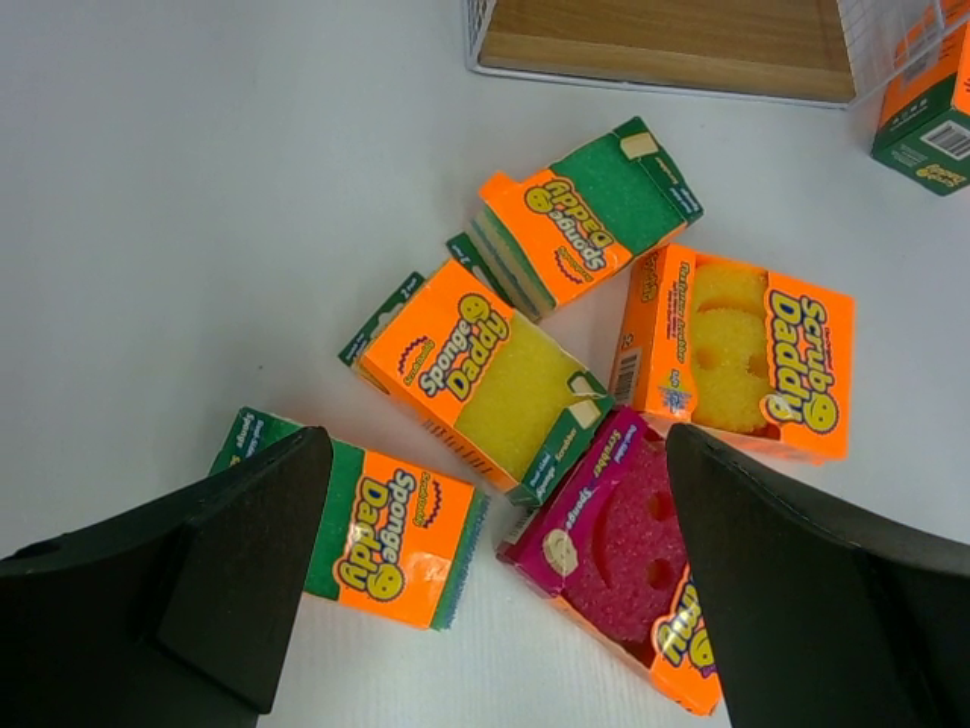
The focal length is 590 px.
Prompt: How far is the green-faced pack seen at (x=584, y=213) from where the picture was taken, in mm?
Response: 326 millimeters

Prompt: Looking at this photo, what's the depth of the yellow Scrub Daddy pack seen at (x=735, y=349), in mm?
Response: 345 millimeters

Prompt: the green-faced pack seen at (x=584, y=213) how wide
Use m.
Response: 0.069 meters

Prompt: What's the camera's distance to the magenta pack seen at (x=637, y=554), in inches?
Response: 12.1 inches

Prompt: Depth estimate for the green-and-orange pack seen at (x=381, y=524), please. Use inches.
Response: 10.7 inches

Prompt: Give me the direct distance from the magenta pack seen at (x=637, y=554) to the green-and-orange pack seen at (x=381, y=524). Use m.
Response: 0.134 meters

